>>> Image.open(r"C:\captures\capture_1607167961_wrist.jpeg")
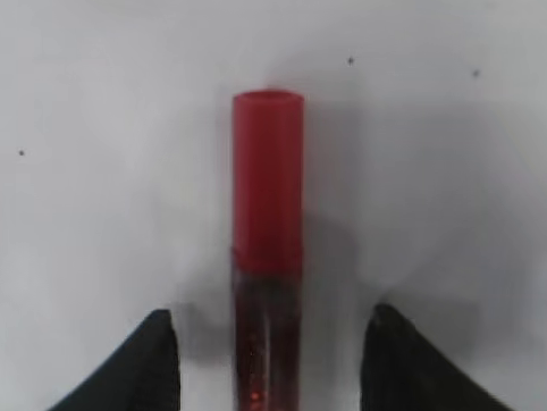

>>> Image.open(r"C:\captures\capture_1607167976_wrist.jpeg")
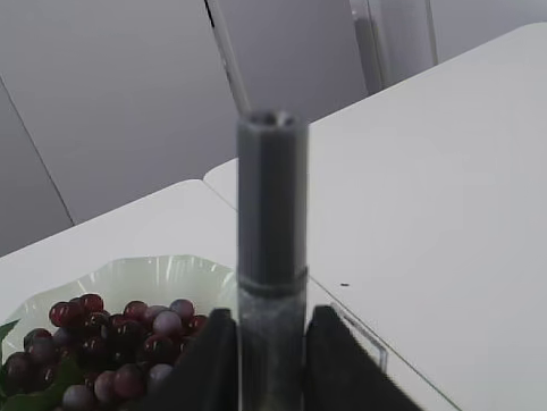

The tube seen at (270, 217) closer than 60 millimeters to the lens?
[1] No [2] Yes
[1]

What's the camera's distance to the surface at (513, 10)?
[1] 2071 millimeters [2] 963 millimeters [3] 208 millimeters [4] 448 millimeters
[2]

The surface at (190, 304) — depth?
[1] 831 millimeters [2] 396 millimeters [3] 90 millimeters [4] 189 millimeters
[2]

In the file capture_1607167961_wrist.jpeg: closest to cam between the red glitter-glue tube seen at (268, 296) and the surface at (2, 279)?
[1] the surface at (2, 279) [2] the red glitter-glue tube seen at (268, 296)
[2]

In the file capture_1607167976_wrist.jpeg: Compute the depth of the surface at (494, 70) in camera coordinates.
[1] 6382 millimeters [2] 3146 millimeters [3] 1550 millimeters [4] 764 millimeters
[4]

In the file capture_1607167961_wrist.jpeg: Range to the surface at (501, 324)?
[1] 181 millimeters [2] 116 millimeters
[2]

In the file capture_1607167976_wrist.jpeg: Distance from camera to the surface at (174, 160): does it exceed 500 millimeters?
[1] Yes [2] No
[1]

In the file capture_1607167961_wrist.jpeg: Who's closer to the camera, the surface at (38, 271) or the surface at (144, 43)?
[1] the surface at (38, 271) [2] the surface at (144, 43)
[2]

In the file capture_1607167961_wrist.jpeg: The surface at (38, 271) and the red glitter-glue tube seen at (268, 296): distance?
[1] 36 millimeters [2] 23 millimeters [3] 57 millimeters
[3]

